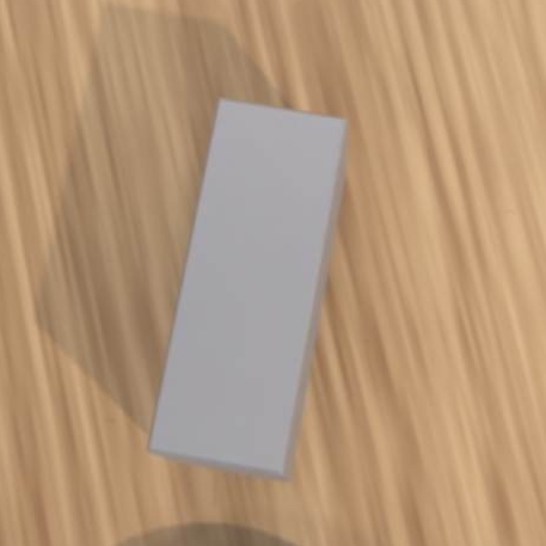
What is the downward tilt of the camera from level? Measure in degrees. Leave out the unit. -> 78
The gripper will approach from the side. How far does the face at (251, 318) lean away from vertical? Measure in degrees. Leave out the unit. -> 90
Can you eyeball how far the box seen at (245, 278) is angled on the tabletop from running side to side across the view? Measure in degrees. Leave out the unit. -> 79
